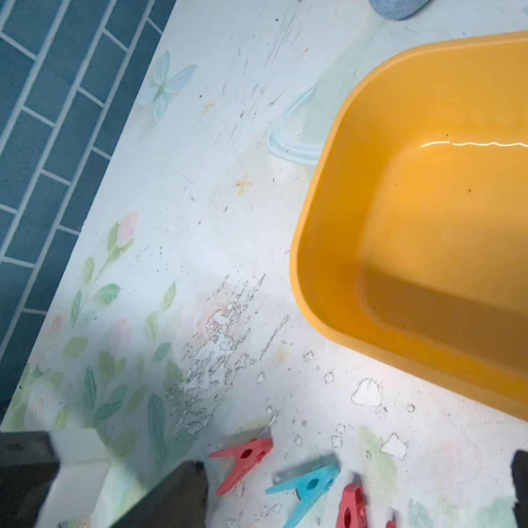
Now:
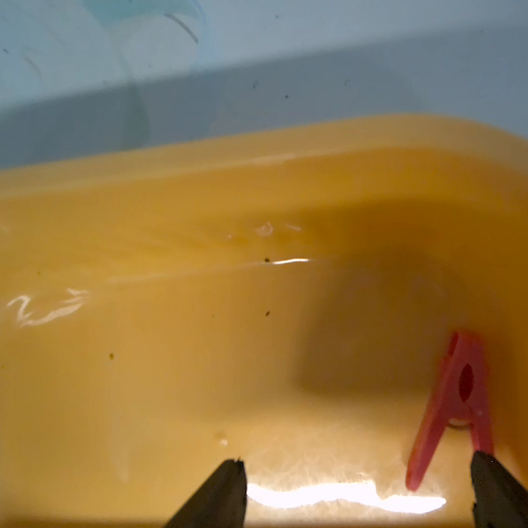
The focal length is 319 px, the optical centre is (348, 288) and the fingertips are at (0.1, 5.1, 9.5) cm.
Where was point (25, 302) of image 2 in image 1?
[431, 146]
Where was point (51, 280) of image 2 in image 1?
[453, 138]
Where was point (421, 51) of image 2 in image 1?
out of view
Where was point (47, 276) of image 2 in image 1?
[451, 136]
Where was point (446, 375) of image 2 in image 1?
out of view
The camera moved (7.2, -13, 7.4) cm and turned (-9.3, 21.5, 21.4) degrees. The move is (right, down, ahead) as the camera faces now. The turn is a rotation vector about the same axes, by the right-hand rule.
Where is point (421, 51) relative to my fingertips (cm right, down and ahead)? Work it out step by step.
In image 1: out of view, so can't triangulate
Estimated depth ≈ 12.3 cm
Right of the camera ≈ 2.8 cm
Down from the camera ≈ -8.6 cm
From the fingertips = (right, down, depth) - fingertips = (2.8, -8.6, 12.3) - (0.1, 5.1, 9.5) = (2.7, -13.7, 2.8) cm
Is that point where the fingertips would close? no
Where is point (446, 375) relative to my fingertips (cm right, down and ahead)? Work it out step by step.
In image 1: out of view, so can't triangulate
Estimated depth ≈ 11.3 cm
Right of the camera ≈ 3.4 cm
Down from the camera ≈ 2.9 cm
From the fingertips = (right, down, depth) - fingertips = (3.4, 2.9, 11.3) - (0.1, 5.1, 9.5) = (3.3, -2.2, 1.8) cm
Is that point where the fingertips would close? no
